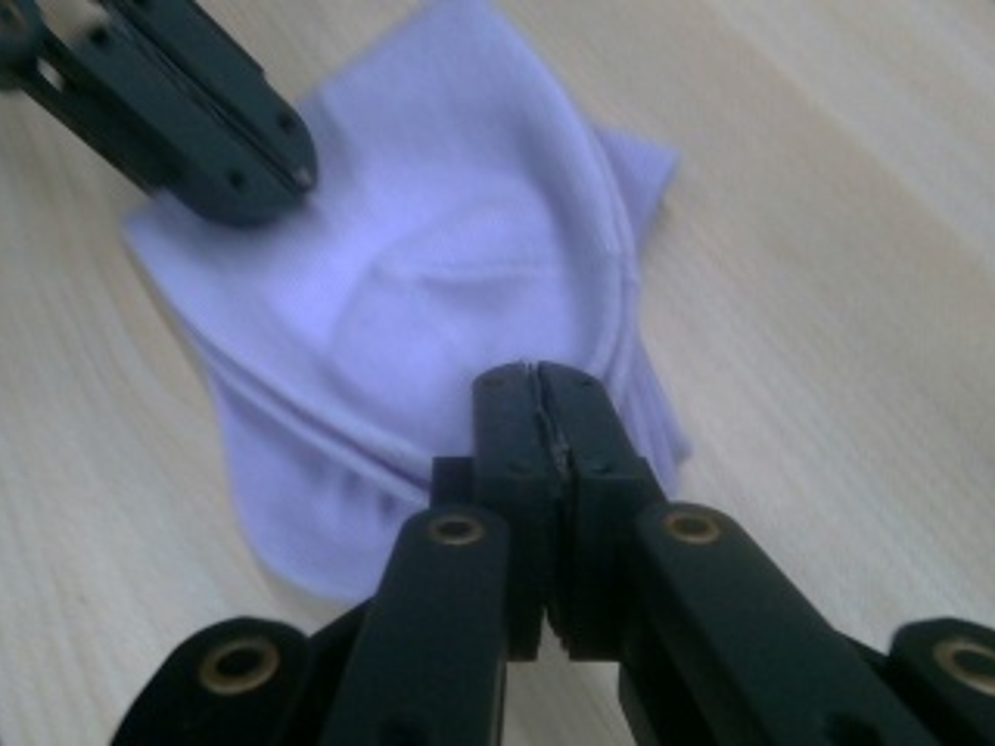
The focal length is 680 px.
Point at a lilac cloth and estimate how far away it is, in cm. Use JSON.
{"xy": [433, 296], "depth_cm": 11.4}
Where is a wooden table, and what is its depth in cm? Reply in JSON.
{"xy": [903, 312], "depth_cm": 11.7}
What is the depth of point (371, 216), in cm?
12.2
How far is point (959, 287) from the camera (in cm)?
11.7
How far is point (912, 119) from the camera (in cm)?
12.7
